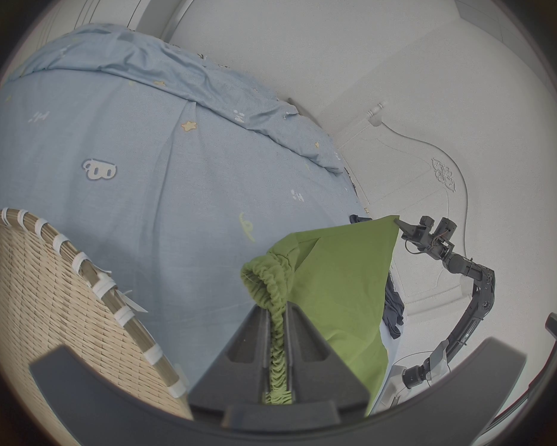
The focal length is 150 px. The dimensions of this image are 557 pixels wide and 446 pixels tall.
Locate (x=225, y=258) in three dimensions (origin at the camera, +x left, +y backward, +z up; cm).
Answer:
(7.2, -20.0, -4.8)

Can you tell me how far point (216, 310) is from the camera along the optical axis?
0.16 metres

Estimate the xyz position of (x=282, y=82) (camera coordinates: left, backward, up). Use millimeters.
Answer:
(-38, -1069, 1228)

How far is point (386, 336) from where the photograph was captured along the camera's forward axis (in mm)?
433

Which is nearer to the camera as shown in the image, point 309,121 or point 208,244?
point 208,244

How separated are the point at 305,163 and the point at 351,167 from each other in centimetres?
68.7

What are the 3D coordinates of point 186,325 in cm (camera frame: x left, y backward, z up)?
(9.7, -13.0, -10.9)

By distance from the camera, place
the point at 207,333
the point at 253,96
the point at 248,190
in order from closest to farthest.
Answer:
the point at 207,333 → the point at 248,190 → the point at 253,96

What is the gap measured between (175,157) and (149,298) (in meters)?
0.21

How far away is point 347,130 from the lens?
1.11m

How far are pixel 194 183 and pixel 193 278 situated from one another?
0.459 feet

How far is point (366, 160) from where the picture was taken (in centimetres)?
98.0

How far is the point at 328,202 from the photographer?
536mm

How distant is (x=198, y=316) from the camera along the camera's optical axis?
0.14m

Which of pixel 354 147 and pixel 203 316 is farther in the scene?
pixel 354 147

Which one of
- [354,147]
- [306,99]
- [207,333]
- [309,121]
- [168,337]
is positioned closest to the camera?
[168,337]

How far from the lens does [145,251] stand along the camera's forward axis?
0.441 feet

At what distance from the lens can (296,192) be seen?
410 millimetres

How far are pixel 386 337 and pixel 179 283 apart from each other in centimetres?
69.6

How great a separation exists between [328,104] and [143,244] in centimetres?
187.9

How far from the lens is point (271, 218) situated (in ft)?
0.98

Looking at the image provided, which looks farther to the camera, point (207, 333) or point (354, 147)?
point (354, 147)

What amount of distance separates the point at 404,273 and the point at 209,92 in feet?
3.94
